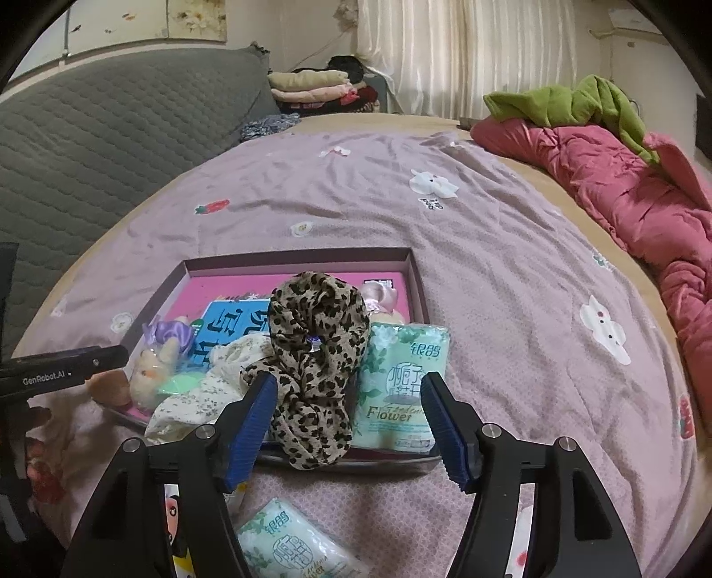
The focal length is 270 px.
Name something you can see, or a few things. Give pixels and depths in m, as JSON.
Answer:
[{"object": "scrunchie", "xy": [318, 356], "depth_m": 0.146}]

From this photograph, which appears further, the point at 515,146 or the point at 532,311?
the point at 515,146

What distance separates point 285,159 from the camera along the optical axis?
0.603 metres

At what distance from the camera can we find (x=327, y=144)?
68.8 cm

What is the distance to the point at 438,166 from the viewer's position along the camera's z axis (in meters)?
0.552

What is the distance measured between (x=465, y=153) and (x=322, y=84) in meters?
1.331

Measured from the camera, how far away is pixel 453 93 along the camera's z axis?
183.4cm

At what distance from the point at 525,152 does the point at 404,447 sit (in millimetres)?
918

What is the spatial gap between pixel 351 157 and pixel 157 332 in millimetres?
570

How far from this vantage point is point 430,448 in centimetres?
14.2

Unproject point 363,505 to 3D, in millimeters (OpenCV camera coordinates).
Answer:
(8, 128, 141)

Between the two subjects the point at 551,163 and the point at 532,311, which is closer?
the point at 532,311

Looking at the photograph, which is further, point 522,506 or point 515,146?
point 515,146

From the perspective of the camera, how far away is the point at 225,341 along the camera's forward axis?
24.9 centimetres

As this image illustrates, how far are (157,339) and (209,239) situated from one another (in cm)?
23.0

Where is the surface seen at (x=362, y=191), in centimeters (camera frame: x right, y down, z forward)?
(2.0, -19.8, 45.3)

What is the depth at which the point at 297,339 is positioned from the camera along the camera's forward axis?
5.74 inches

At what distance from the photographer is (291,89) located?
51.32 inches
